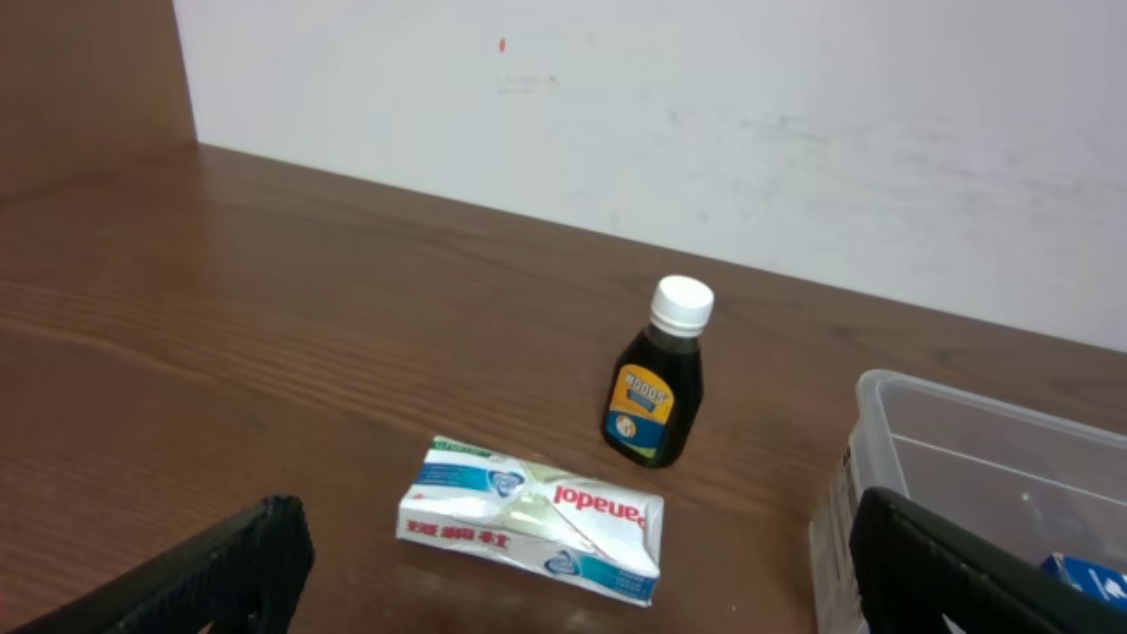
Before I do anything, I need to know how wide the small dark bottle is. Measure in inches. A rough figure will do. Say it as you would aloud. two inches
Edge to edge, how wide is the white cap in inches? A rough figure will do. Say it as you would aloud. one inch
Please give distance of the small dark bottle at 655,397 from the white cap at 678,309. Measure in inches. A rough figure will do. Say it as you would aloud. two inches
